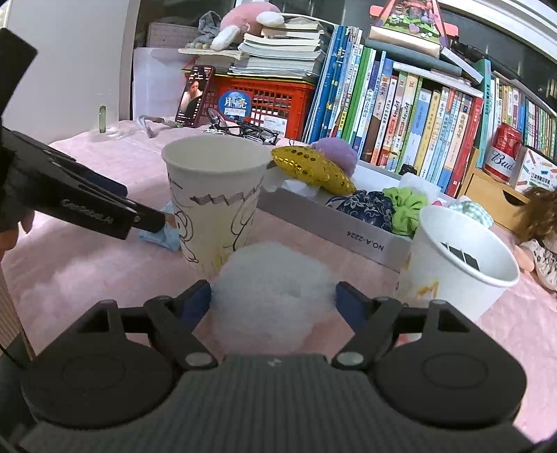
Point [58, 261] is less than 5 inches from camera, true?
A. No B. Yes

A

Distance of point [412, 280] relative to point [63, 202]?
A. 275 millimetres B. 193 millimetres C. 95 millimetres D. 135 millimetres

B

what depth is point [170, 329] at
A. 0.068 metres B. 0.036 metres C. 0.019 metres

A

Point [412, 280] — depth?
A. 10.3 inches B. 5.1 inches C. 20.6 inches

B

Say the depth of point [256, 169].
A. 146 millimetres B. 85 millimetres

A

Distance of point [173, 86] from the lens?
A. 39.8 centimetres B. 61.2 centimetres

B

